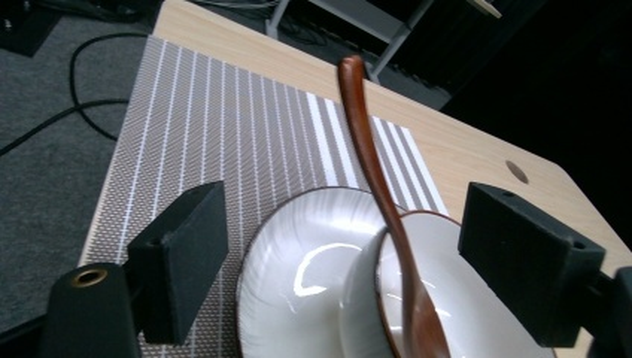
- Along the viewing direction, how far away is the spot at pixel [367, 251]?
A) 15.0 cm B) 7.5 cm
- A
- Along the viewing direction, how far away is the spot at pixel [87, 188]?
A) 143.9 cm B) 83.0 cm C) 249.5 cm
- B
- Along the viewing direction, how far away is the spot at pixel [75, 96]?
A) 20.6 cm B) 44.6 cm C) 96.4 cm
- C
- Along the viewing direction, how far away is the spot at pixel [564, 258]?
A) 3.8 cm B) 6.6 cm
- B
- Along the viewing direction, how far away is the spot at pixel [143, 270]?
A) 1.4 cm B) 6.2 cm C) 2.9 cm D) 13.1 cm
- B
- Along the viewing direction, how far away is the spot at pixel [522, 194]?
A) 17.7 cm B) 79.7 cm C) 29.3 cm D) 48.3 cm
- D
